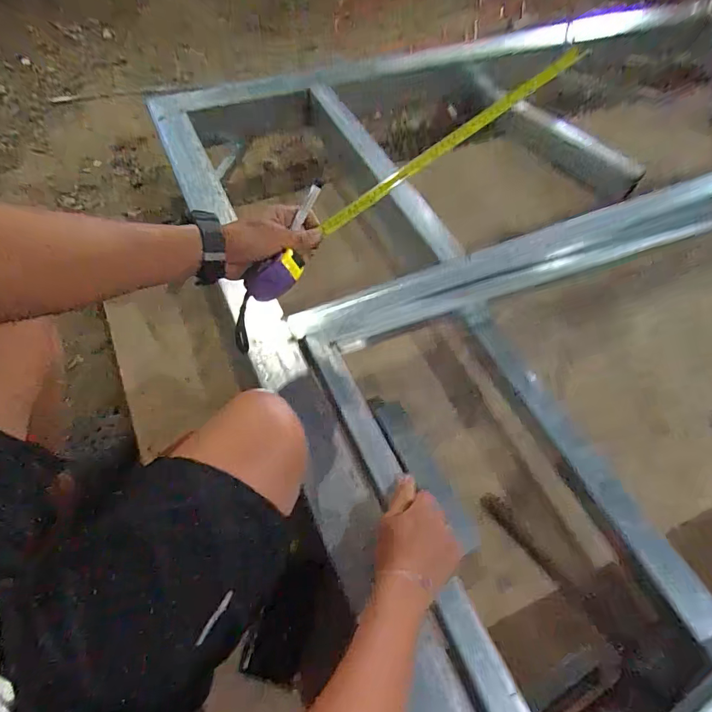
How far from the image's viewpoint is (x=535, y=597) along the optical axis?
655 millimetres

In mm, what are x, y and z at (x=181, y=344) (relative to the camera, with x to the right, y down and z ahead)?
(-353, -23, 848)

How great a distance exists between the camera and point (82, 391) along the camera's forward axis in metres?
0.88

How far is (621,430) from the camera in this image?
2.697ft

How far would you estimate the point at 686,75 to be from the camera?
130.8 cm

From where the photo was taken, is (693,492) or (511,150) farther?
(511,150)

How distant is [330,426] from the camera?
571 millimetres

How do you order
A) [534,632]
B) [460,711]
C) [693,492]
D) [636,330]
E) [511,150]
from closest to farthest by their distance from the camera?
[460,711]
[534,632]
[693,492]
[636,330]
[511,150]

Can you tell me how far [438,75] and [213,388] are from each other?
40.45 inches

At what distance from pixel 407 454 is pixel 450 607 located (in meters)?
0.27

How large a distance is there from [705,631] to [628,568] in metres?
0.14

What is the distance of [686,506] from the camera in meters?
0.75

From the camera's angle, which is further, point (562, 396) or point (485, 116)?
point (562, 396)

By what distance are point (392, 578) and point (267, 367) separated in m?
0.33

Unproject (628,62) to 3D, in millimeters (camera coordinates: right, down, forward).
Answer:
(841, -905, 1296)

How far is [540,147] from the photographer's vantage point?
45.33 inches

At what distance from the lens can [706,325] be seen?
35.94 inches

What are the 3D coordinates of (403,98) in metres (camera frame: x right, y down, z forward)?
(0.138, -0.742, 1.211)

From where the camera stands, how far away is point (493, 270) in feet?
2.44

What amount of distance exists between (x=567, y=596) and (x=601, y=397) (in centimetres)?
38.7

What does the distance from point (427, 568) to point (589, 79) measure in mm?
1501

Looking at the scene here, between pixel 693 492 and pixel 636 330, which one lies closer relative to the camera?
pixel 693 492

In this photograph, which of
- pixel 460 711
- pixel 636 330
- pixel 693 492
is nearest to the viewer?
pixel 460 711
